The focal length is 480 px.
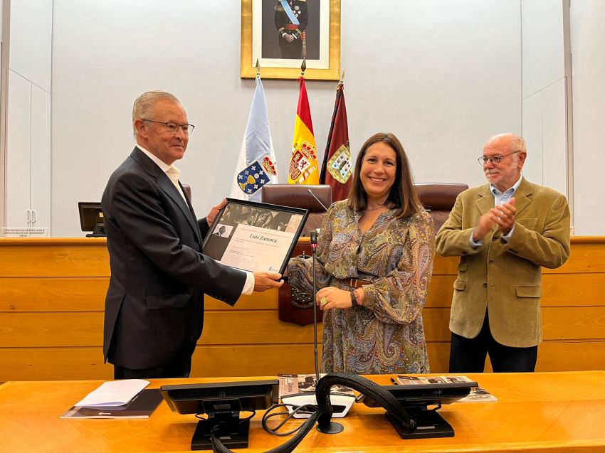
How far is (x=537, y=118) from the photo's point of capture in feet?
15.7

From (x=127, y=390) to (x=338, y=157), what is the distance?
12.1 feet

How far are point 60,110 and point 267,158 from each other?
7.05 feet

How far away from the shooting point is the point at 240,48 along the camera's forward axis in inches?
194

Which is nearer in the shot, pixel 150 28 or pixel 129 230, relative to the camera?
pixel 129 230

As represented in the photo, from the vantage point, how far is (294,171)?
469cm

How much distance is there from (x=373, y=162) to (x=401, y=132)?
11.7 ft

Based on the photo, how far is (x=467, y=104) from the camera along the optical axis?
5133 millimetres

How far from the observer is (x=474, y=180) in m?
5.16

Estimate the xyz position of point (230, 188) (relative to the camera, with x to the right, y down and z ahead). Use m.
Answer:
(-0.75, -0.40, 5.03)

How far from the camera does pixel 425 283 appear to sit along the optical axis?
1645mm

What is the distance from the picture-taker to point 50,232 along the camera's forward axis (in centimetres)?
482

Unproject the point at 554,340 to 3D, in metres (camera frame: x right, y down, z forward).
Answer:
(1.29, 0.58, 2.47)

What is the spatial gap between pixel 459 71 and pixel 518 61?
2.08 ft

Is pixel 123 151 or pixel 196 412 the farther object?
pixel 123 151

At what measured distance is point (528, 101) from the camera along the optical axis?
497 cm

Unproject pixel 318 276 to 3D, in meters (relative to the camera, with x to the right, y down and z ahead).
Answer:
(0.06, 0.18, 1.76)

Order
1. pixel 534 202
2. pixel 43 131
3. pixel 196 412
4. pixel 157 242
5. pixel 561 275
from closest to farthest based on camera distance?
pixel 196 412 → pixel 157 242 → pixel 534 202 → pixel 561 275 → pixel 43 131

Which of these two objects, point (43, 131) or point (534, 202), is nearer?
point (534, 202)

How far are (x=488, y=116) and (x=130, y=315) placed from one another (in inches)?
181

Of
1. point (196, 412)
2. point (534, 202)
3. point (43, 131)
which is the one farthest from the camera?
point (43, 131)

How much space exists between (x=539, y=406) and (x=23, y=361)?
225 centimetres

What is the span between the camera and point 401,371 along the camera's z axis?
164 centimetres
